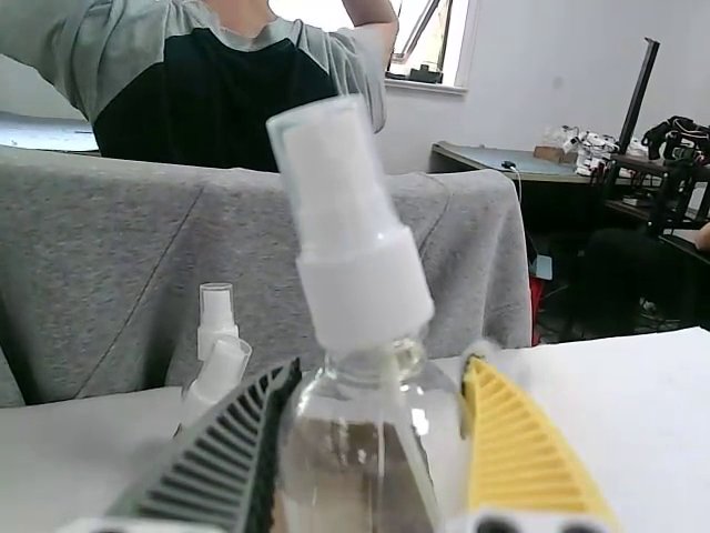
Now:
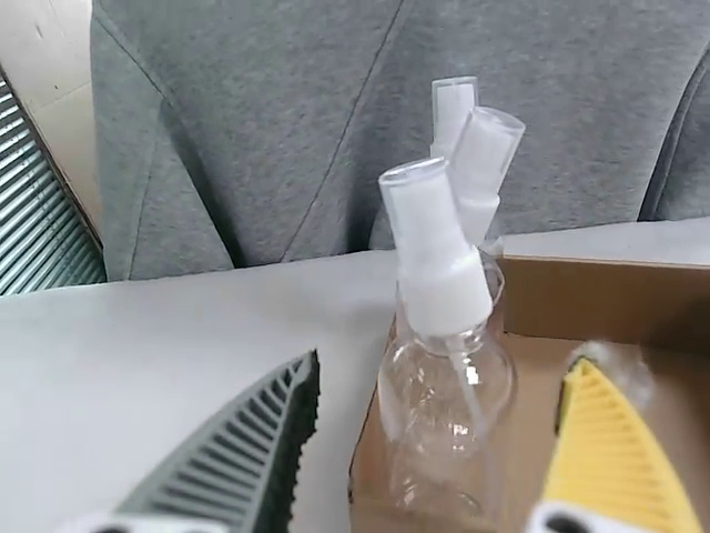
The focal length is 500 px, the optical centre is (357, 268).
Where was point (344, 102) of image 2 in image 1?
[145, 269]
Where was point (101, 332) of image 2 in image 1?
out of view
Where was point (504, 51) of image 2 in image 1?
[271, 244]
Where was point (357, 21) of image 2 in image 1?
[158, 214]
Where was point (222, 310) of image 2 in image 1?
[10, 448]
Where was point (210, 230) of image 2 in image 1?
[6, 369]
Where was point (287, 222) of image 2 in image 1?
[86, 363]
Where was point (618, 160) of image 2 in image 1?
hidden
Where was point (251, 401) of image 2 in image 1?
on the gripper
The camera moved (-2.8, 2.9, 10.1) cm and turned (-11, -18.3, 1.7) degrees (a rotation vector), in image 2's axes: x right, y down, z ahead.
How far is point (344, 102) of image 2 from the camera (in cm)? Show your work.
Same point in image 1: (145, 269)
Lens distortion: small
Corrected for the turn = (145, 269) rotated by (11, 18.3, -1.7) degrees = (313, 178)
Parallax in y = 178 - 102 = 76 px
Pixels from centre = 178 - 268 = -90 px
Depth = (focal length * move down - pixels from centre * move ahead) / parallax = (500 * 2.9 - (-90) * 10.1) / 76 = (1450 - (-909)) / 76 = 2359 / 76 = 31.0 cm
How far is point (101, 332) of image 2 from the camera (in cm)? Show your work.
Same point in image 1: out of view, so can't triangulate
Estimated depth ~ 31.6 cm
